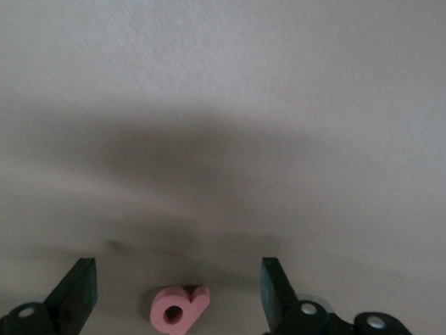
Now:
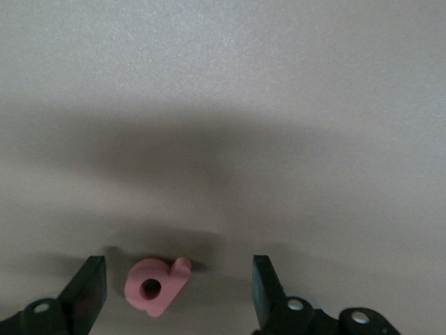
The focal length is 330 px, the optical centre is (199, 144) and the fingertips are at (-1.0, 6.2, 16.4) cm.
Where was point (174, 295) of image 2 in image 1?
[194, 319]
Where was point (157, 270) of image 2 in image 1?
[180, 298]
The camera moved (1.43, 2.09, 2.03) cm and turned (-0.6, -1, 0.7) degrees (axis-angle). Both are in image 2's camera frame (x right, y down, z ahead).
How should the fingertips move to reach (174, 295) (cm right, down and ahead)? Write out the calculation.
Match in image 1: (194, 319)
Lens distortion: small
With the camera's turn undone = (194, 319) rotated by (0.6, 1, -0.7) degrees = (202, 315)
Shift in x = 202 − 174 = 28 px
Pixels from centre = 202 − 199 = 3 px
Depth = (focal length × move right − pixels from centre × move ahead) / shift = (330 × 1.43 − 3 × 2.03) / 28 = (471.9 − 6.09) / 28 = 465.81 / 28 = 16.6 cm
Right of the camera = (x − centre x) × depth / focal length = (174 − 199) × 16.6 / 330 = -1.3 cm
Down from the camera = (y − centre y) × depth / focal length = (295 − 144) × 16.6 / 330 = 7.6 cm
Offset = (right, down, depth) − fingertips = (-1.3, 7.6, 16.6) − (-1.0, 6.2, 16.4) = (-0.3, 1.4, 0.2) cm
Between the fingers? maybe
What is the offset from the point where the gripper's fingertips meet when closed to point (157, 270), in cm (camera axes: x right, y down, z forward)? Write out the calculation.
Match in image 1: (180, 298)
Lens distortion: small
With the camera's turn undone = (180, 298) rotated by (0.6, 1, -0.7) degrees = (188, 294)
Shift in x = 188 − 157 = 31 px
Pixels from centre = 188 − 199 = -11 px
Depth = (focal length × move right − pixels from centre × move ahead) / shift = (330 × 1.43 − (-11) × 2.03) / 31 = (471.9 − (-22.33)) / 31 = 494.23 / 31 = 15.9 cm
Right of the camera = (x − centre x) × depth / focal length = (157 − 199) × 15.9 / 330 = -2.0 cm
Down from the camera = (y − centre y) × depth / focal length = (270 − 144) × 15.9 / 330 = 6.1 cm
Offset = (right, down, depth) − fingertips = (-2.0, 6.1, 15.9) − (-1.0, 6.2, 16.4) = (-1.0, -0.1, -0.5) cm
Between the fingers? yes
